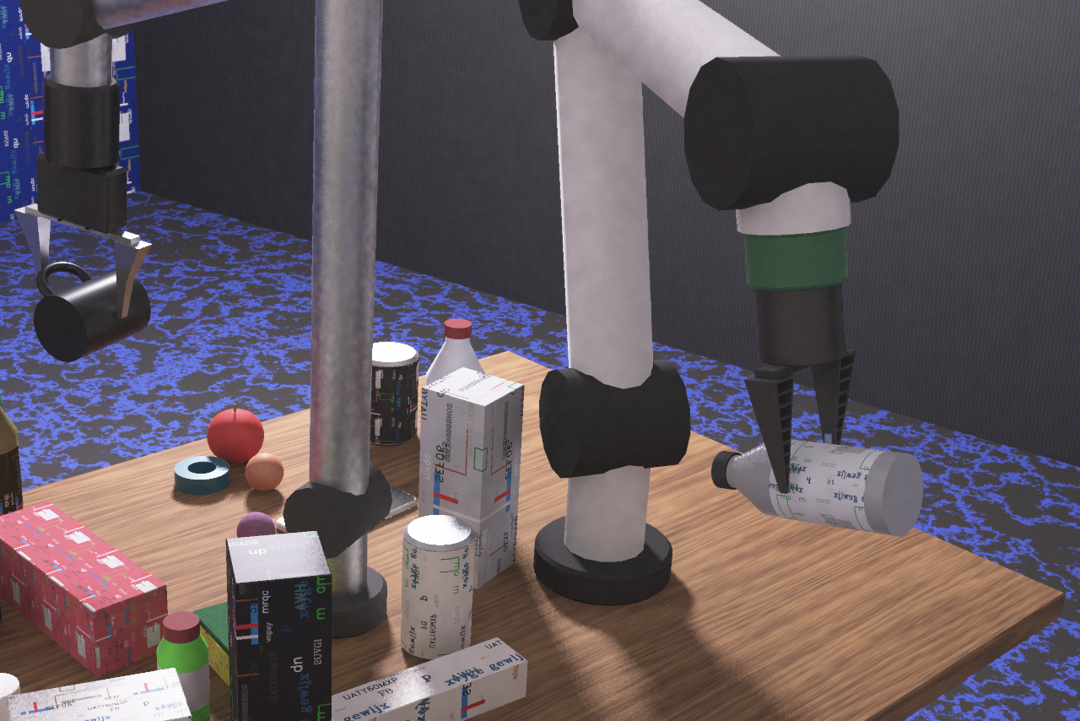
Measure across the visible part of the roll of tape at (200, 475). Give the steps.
Real size: about 6.0 cm
Endpoints: (175, 475), (229, 475)
Size in the image = 229 - 175 = 54 px
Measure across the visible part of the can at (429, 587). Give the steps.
Real size: about 6.5 cm
Endpoints: (402, 587), (473, 588)
Size in the image = sqrt((473 - 402)^2 + (588 - 587)^2) = 71 px
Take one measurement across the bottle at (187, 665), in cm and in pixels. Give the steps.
Real size: about 4.2 cm
Endpoints: (157, 667), (208, 665)
Size in the image = sqrt((208 - 157)^2 + (667 - 665)^2) = 51 px
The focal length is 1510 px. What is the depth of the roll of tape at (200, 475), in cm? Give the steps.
Distance from the camera = focal length * real size / size in the image = 1510 * 6.0 / 54 = 167.8 cm
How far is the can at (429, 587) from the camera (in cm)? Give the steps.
Distance from the camera = focal length * real size / size in the image = 1510 * 6.5 / 71 = 138.2 cm
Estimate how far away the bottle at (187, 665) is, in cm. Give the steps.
Distance from the camera = focal length * real size / size in the image = 1510 * 4.2 / 51 = 124.4 cm
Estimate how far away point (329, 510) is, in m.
1.376
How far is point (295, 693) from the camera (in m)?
1.147
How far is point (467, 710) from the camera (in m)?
1.310
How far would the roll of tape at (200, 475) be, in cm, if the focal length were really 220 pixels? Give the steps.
Distance from the camera = focal length * real size / size in the image = 220 * 6.0 / 54 = 24.4 cm
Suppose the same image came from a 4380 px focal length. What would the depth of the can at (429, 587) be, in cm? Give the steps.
Distance from the camera = focal length * real size / size in the image = 4380 * 6.5 / 71 = 401.0 cm
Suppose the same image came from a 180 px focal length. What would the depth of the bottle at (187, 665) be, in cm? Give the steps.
Distance from the camera = focal length * real size / size in the image = 180 * 4.2 / 51 = 14.8 cm
